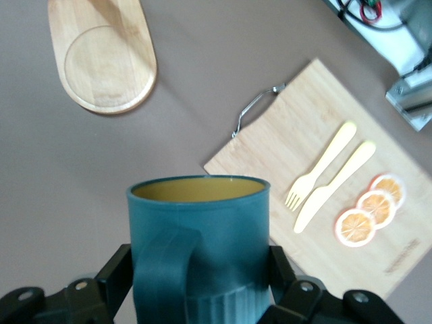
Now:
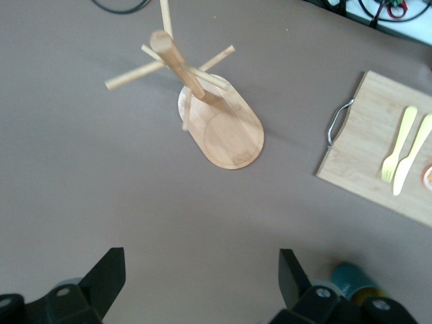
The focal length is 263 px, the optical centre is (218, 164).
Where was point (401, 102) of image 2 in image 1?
[342, 114]
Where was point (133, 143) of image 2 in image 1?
out of view
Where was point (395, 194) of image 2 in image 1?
[295, 230]
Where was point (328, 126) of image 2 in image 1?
[244, 108]
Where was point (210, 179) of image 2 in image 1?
[53, 113]
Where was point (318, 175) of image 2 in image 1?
[206, 166]
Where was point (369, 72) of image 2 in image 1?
[316, 61]
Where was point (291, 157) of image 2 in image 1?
[180, 129]
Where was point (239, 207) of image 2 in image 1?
[78, 170]
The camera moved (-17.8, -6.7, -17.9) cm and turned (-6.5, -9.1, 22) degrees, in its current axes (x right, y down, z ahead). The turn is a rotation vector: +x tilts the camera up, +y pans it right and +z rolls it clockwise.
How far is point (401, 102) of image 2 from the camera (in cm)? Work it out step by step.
Match in image 1: (342, 114)
Lens distortion: small
Corrected for the turn = (342, 114) rotated by (6.5, 9.1, -22) degrees = (364, 19)
Parallax in y = 19 − 102 = -83 px
Pixels from centre = 19 − 164 = -145 px
Depth = (focal length × move down − pixels from centre × move ahead) / parallax = (263 × (-6.7) − (-145) × (-17.9)) / (-83) = (-1762.1 − 2595.5) / (-83) = -4357.6 / (-83) = 52.5 cm
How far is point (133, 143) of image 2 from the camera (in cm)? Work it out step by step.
Match in image 1: out of view, so can't triangulate
Estimated depth ≈ 58.7 cm
